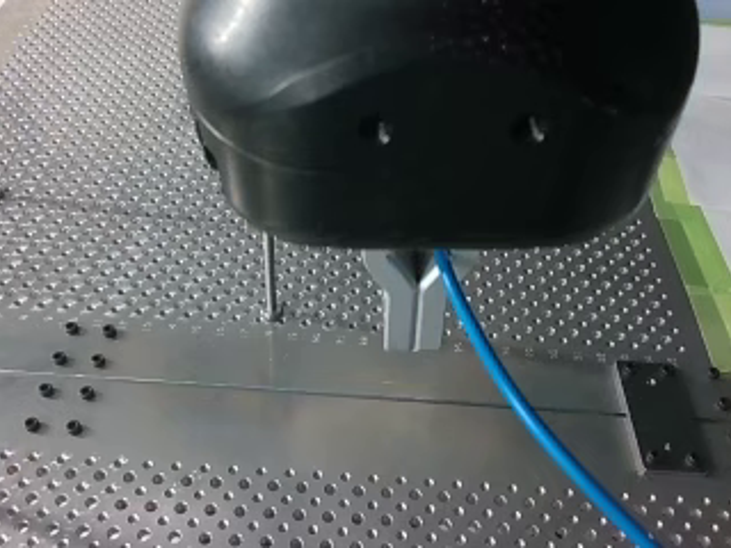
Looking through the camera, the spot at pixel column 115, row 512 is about 18.2in away.
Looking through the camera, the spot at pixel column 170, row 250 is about 25.0in away.
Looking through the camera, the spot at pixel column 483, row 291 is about 24.8in away.
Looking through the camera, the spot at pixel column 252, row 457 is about 19.6in away.
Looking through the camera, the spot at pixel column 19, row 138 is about 28.9in away.
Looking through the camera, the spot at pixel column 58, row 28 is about 35.1in away.
